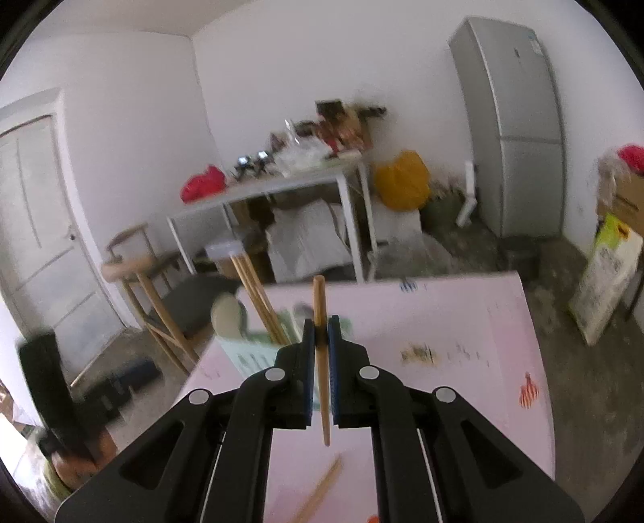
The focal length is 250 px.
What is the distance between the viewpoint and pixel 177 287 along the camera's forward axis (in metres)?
0.98

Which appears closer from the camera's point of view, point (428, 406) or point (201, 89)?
point (428, 406)

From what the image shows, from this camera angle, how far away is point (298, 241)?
1.64m

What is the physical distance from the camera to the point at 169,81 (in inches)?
63.00

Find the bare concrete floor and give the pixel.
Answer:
(564,342)

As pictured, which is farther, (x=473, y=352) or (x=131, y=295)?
(x=131, y=295)

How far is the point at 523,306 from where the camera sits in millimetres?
370

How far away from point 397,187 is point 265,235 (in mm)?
951

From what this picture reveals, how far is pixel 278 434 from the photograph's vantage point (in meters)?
0.29

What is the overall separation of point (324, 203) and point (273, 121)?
44.22 inches

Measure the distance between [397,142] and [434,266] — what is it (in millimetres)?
1155

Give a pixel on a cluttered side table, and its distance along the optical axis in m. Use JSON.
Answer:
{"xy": [282, 184], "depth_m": 0.984}

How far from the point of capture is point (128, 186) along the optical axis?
144.0 centimetres

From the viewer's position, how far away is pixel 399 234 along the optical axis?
1.71 meters

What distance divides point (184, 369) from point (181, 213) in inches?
33.44

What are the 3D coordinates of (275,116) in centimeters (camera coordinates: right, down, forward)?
(-40.1, -138.9, 197.7)

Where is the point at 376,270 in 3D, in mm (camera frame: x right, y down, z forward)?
(329, 25, 1377)

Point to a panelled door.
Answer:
(37, 225)

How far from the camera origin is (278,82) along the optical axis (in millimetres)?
1800

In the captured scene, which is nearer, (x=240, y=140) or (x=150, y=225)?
(x=150, y=225)
